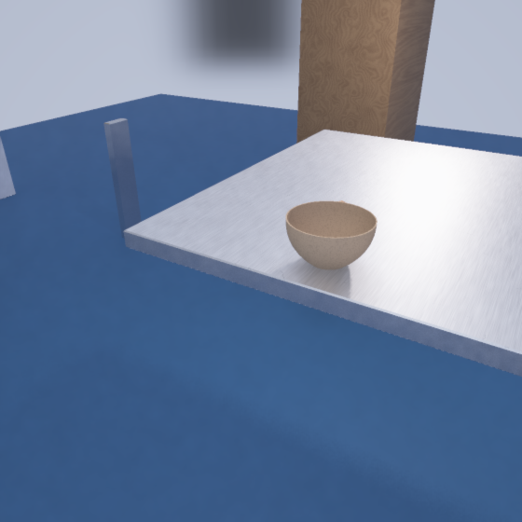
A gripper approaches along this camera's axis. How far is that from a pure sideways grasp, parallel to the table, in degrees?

29

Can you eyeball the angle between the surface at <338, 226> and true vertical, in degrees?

28

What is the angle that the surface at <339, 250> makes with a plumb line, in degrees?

12

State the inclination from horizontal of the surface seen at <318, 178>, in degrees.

0

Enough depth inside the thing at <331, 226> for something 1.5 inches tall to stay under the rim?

yes

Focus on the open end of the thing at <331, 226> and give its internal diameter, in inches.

4.4

